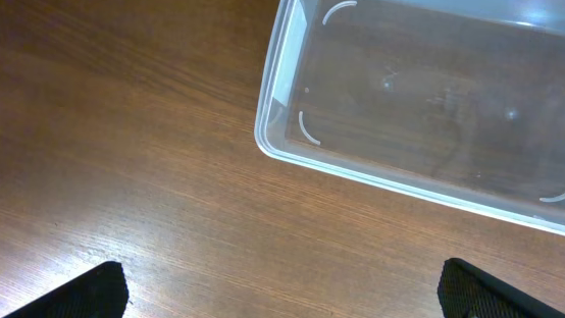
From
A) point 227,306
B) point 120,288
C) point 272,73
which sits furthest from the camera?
point 227,306

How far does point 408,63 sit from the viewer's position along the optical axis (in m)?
0.33

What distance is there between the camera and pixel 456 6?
12.52 inches

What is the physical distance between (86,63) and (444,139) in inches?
15.45

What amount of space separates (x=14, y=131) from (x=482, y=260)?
0.53 meters

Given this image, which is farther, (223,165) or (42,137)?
(42,137)

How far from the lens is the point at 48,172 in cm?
38.1

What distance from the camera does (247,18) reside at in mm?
346

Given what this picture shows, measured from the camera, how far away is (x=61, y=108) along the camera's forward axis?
37.7 centimetres

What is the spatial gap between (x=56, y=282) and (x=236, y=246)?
8.74 inches

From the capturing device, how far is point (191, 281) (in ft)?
1.19

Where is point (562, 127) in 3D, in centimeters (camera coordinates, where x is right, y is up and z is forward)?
(26.6, 3.0, 30.9)

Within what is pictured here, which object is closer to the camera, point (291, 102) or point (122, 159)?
point (291, 102)

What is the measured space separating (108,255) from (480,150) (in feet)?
1.35

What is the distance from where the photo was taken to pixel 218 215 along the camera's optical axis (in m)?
0.36

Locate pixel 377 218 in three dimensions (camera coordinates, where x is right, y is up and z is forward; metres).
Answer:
(0.097, -0.060, 0.334)

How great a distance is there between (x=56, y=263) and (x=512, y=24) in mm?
548

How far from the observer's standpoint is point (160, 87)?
36.1cm

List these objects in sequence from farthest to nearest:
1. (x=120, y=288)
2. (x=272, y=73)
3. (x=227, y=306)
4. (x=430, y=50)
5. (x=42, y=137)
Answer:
(x=42, y=137) → (x=227, y=306) → (x=430, y=50) → (x=272, y=73) → (x=120, y=288)

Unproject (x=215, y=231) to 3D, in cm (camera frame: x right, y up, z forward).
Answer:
(-7.2, -7.9, 35.7)

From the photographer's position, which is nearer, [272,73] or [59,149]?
[272,73]

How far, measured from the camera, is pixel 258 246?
35.1 cm

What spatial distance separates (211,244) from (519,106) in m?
0.34
